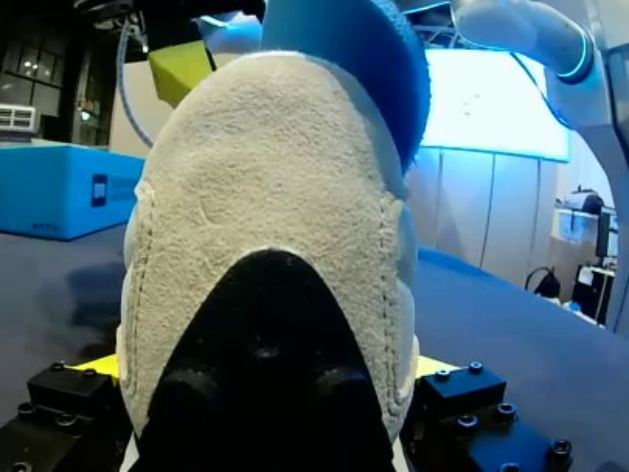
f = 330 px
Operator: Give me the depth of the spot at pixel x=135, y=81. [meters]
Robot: 2.303
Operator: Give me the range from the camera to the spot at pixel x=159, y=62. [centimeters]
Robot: 12.4
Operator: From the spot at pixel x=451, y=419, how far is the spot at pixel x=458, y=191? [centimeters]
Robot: 243.1
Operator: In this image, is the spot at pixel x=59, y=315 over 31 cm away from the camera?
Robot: no
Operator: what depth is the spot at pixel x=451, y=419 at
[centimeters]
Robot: 6.2
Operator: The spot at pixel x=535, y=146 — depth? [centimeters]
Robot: 155.8
